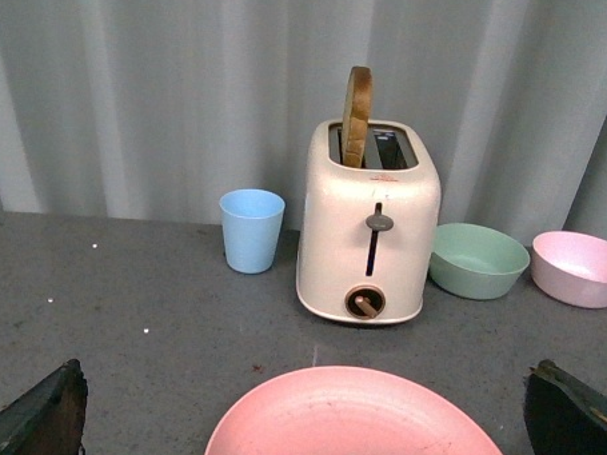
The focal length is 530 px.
Moving straight along its axis, the tool tip reaches the level of the toaster after 36 centimetres.
The sideways correction needed to align the end effector with the toaster is 10 centimetres to the right.
